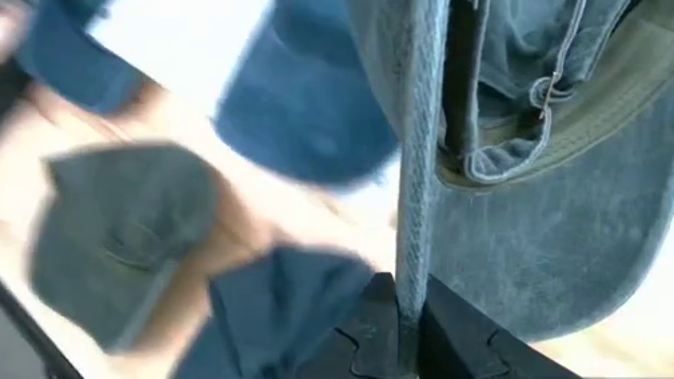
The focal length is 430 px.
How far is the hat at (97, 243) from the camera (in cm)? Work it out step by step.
Actual size ≈ 21.9 cm
Opposite edges: (53, 309), (165, 144)
Apparent size = √((165 − 53)² + (309 − 144)²) = 199 px
Distance from the camera = focal length × actual size / apparent size = 430 × 21.9 / 199 = 47.3 cm
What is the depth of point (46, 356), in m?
0.483
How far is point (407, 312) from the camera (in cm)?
9.0
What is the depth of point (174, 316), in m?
0.457
